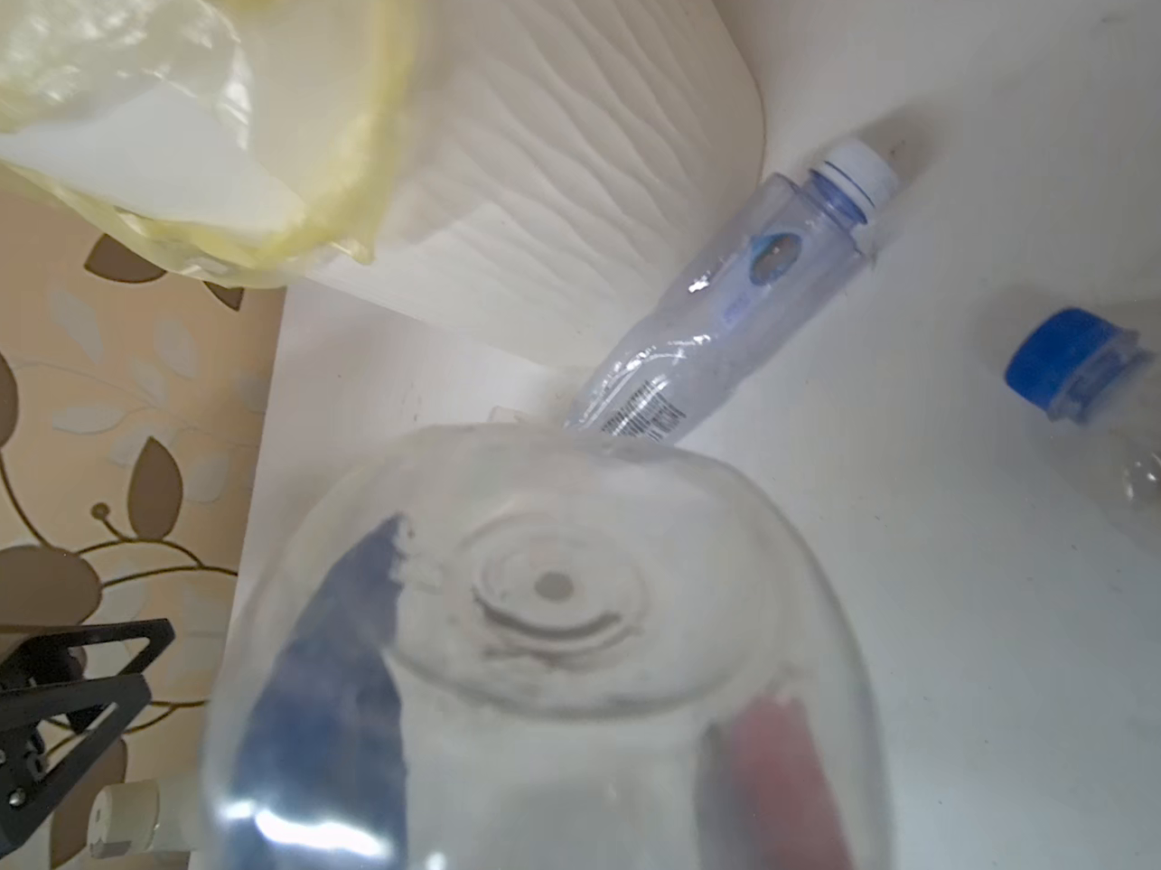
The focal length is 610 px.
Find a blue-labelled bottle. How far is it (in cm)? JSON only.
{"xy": [774, 265], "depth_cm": 26.7}
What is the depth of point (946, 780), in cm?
21.8
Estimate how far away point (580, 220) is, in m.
0.27
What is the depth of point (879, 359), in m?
0.27
